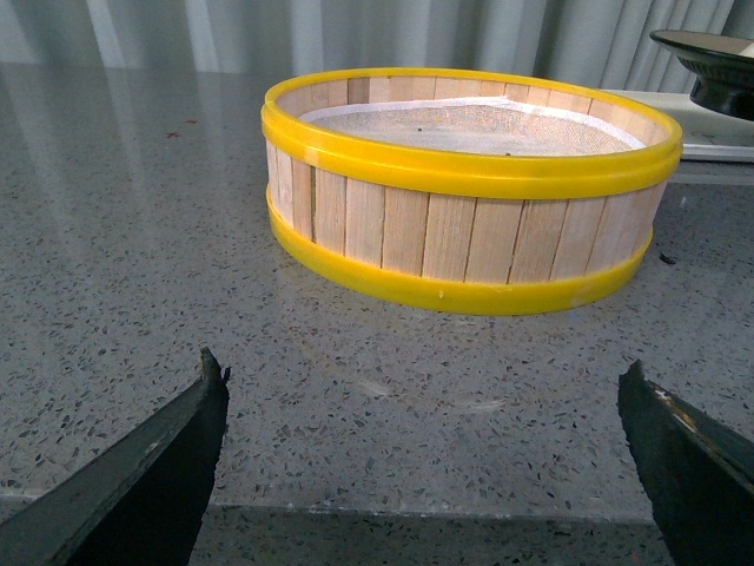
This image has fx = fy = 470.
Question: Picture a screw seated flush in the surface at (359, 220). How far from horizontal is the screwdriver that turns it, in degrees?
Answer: 1

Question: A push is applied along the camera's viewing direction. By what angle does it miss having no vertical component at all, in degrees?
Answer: 32

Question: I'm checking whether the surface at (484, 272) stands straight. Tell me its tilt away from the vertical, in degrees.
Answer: 2

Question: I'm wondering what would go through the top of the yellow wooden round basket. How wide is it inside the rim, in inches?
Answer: 8.5

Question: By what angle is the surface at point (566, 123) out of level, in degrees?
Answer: 62

